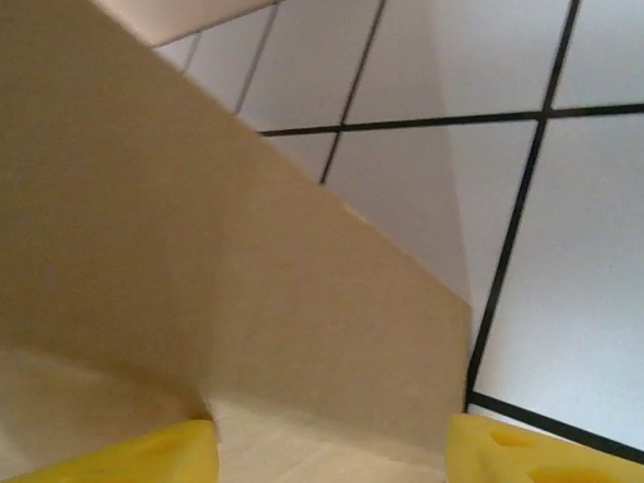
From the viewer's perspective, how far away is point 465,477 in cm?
8.0

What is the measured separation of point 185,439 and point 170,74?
0.061m

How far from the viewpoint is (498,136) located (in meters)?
0.185

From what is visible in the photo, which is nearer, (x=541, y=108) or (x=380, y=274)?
(x=380, y=274)

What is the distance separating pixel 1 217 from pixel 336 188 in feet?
0.582

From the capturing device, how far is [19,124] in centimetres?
6.9

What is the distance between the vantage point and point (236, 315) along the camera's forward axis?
9.1cm

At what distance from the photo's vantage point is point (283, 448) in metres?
0.102

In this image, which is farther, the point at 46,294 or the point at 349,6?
the point at 349,6

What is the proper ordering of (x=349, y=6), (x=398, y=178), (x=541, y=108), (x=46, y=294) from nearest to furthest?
(x=46, y=294) → (x=541, y=108) → (x=398, y=178) → (x=349, y=6)

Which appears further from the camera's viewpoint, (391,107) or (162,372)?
(391,107)

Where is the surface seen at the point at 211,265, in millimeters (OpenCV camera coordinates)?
(-20, 4, 88)

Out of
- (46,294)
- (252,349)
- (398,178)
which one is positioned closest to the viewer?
(46,294)

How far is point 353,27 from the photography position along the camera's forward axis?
26.8cm

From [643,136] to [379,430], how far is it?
0.118m

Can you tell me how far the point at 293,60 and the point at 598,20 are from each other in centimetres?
16.9

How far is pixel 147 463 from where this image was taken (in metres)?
0.072

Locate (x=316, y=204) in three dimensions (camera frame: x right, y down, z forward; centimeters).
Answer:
(-0.1, -0.8, 11.1)

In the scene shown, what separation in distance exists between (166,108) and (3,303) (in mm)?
40

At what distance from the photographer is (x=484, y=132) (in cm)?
19.0

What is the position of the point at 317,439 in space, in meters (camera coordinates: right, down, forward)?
(-0.001, 0.041, 0.103)

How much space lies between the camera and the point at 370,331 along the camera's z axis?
121 mm

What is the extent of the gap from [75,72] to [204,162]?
24mm
